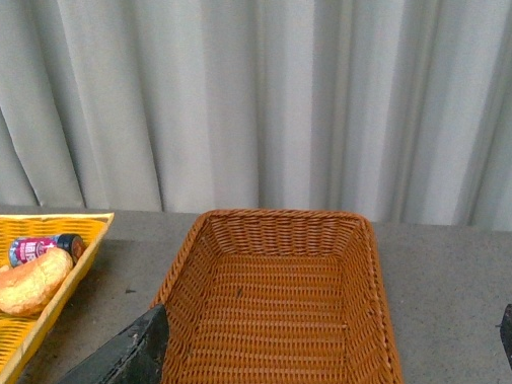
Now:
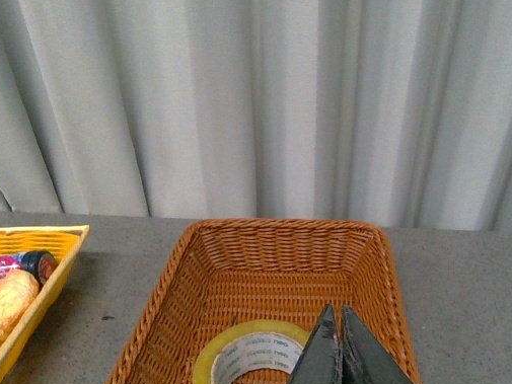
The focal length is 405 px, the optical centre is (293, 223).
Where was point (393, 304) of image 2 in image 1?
[374, 275]
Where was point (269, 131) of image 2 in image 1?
[270, 135]
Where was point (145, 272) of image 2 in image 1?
[161, 255]
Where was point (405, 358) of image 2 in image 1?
[381, 313]
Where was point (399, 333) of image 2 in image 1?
[378, 296]
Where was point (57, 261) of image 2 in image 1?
[86, 244]
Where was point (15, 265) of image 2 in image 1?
[52, 245]
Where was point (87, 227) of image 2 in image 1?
[112, 215]
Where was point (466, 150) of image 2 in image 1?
[443, 153]
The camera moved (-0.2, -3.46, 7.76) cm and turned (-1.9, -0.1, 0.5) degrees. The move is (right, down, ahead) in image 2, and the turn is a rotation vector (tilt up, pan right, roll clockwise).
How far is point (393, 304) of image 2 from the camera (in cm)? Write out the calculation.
Match in image 1: (374, 275)
Lens distortion: small
With the camera's turn undone = (374, 275) rotated by (1.9, 0.1, -0.5) degrees = (375, 261)
Shift in y = 261 - 304 = -43 px
Pixels from centre = 261 - 223 = 38 px
Depth = (focal length × move down - pixels from centre × move ahead) / shift = (405 × (-3.46) - 38 × 7.76) / (-43) = (-1401.3 - 294.88) / (-43) = -1696.18 / (-43) = 39.4 cm
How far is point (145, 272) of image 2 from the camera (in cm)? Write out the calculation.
Match in image 1: (161, 255)
Lens distortion: small
With the camera's turn undone = (161, 255) rotated by (1.9, 0.1, -0.5) degrees = (162, 243)
Shift in y = 243 - 272 = -29 px
Pixels from centre = 243 - 223 = 20 px
Depth = (focal length × move down - pixels from centre × move ahead) / shift = (405 × (-3.46) - 20 × 7.76) / (-29) = (-1401.3 - 155.2) / (-29) = -1556.5 / (-29) = 53.7 cm
